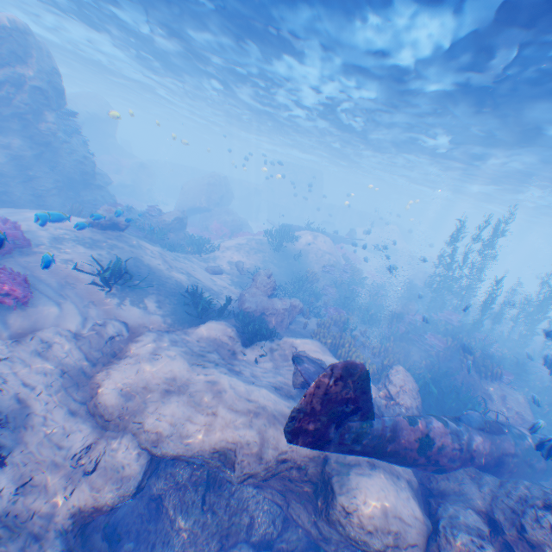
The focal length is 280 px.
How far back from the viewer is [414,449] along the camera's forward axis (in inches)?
245

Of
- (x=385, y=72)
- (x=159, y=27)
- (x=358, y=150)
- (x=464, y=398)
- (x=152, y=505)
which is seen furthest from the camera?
(x=358, y=150)

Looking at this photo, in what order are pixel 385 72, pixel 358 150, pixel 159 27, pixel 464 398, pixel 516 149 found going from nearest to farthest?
1. pixel 464 398
2. pixel 385 72
3. pixel 159 27
4. pixel 516 149
5. pixel 358 150

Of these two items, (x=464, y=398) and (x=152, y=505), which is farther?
(x=464, y=398)

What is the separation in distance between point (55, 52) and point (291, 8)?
31416 millimetres

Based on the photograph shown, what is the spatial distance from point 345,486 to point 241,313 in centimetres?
765

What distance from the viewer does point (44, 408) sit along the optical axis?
6223 mm

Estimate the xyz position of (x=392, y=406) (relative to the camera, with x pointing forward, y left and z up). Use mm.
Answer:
(8359, -3514, -3958)

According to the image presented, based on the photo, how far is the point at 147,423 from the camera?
21.1 feet

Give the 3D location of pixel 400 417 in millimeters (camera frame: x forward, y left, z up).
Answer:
(6176, -2789, -3155)

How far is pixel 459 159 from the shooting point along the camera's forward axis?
2338 cm

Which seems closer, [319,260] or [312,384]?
[312,384]

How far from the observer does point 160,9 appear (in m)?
13.7

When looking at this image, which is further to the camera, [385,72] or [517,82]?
[385,72]

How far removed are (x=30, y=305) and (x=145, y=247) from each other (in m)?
6.24

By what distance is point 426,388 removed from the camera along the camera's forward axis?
11141mm

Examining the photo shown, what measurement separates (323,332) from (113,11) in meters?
21.1

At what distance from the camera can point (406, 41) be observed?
35.0ft

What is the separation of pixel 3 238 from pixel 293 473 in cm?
845

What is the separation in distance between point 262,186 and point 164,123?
34.3m

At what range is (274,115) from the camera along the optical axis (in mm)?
27016

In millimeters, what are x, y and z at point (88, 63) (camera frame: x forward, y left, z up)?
(28672, 19488, 22086)

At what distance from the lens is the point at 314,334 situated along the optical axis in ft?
44.2
